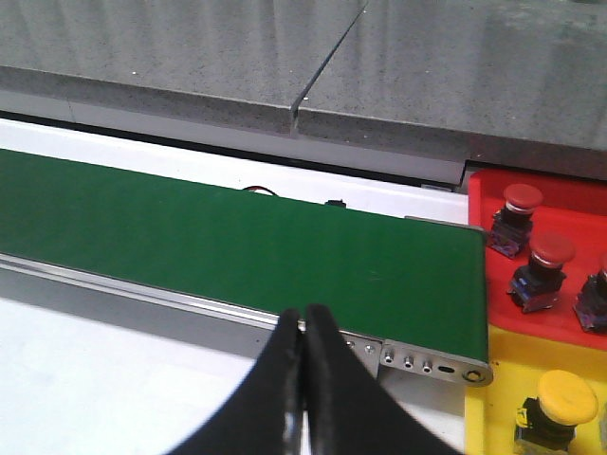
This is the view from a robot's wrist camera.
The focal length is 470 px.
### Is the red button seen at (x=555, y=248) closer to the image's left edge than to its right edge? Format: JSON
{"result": "no"}

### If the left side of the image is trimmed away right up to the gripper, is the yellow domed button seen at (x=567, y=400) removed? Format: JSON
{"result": "no"}

